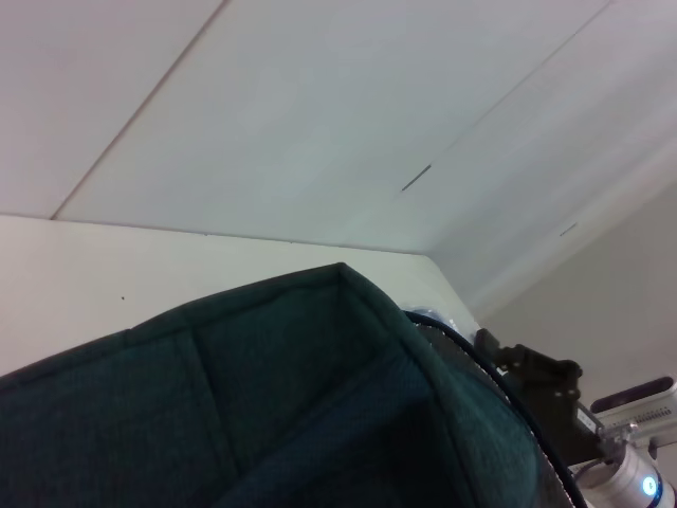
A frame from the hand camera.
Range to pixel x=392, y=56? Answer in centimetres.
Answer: Depth: 48.7cm.
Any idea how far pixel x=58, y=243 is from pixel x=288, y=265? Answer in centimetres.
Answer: About 25.0cm apart.
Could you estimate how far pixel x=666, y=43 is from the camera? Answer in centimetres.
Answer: It's roughly 72.3cm from the lens.
